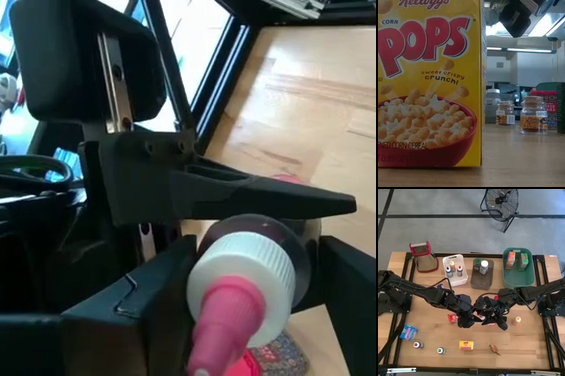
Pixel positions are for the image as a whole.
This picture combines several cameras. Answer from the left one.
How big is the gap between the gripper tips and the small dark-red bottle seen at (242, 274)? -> 3.2 cm
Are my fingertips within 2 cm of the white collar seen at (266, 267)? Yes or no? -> no
